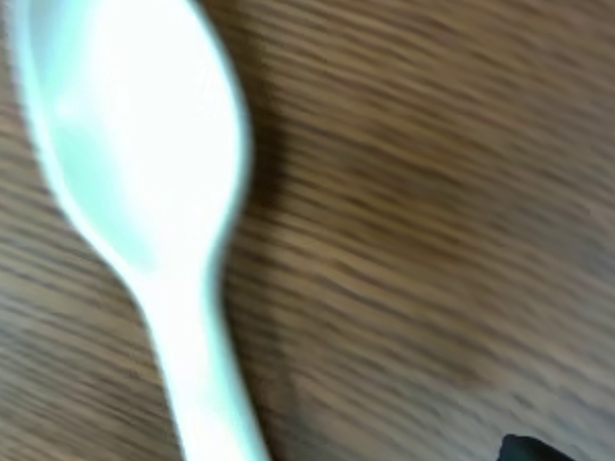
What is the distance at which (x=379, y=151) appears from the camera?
0.107 meters

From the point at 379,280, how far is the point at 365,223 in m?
0.010

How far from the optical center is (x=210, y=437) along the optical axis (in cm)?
11.9

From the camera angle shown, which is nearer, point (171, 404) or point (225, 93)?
point (225, 93)

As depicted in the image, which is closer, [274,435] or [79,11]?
[79,11]

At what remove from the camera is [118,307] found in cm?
11.7

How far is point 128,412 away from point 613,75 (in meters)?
0.097

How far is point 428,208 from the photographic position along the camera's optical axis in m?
0.109

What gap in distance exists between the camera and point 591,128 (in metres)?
0.104

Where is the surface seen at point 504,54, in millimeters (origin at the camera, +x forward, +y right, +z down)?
(102, 28, -25)

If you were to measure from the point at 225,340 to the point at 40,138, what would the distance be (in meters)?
0.047

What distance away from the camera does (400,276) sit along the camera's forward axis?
112mm

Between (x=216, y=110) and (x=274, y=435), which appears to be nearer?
(x=216, y=110)

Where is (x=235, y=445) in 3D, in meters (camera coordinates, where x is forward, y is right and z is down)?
(0.119, -0.013, 0.038)

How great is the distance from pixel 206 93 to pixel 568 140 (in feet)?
0.176

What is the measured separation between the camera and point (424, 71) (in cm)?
10.3

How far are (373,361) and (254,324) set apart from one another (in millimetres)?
21

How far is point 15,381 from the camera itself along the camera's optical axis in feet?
0.404

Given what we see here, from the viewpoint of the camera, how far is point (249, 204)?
0.362 feet

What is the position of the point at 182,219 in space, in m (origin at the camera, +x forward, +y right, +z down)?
(0.107, -0.021, -0.002)

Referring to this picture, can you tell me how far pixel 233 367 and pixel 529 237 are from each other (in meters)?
0.052
